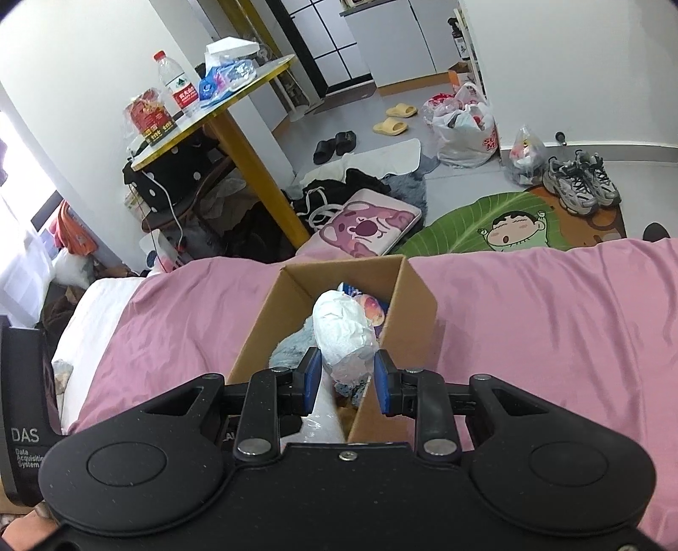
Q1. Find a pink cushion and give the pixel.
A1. x=367, y=223

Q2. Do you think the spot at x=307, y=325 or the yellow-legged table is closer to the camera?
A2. the spot at x=307, y=325

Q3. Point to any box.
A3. x=415, y=288

